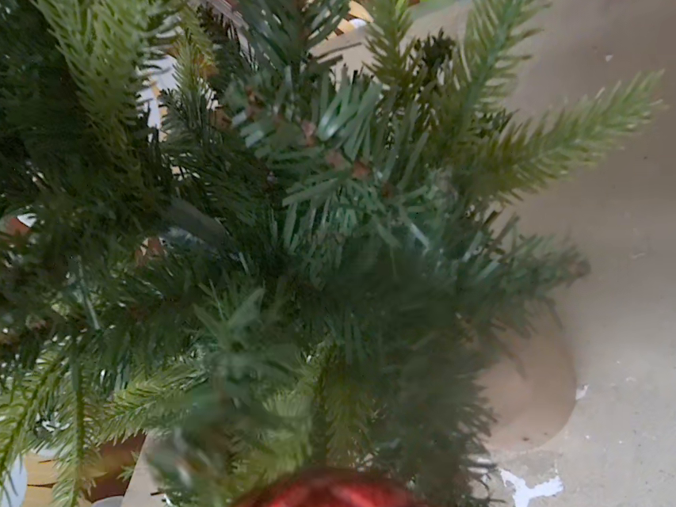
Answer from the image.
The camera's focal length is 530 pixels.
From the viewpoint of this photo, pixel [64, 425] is 19.8 cm away.
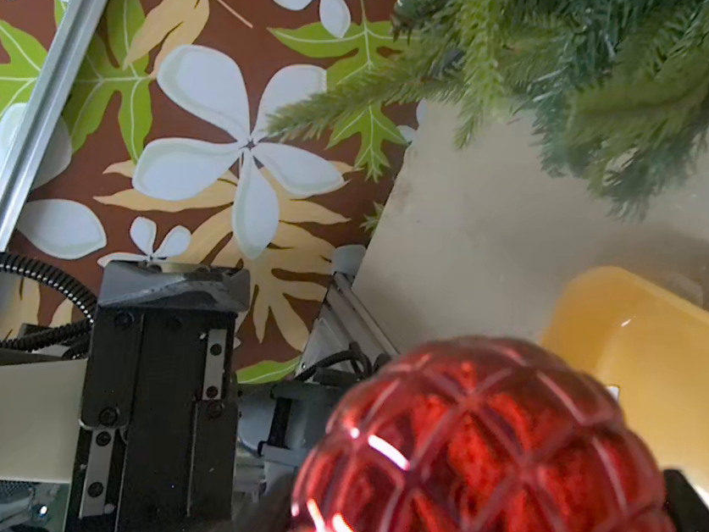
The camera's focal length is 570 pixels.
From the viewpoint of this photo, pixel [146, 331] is 29.8 cm away.
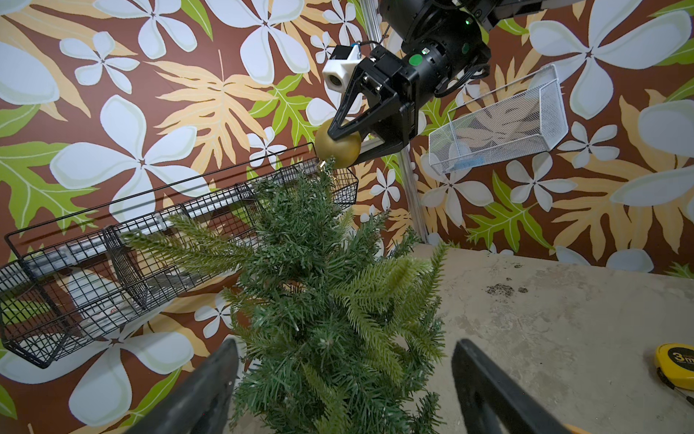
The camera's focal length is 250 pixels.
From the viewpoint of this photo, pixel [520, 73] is 57.3 cm away.
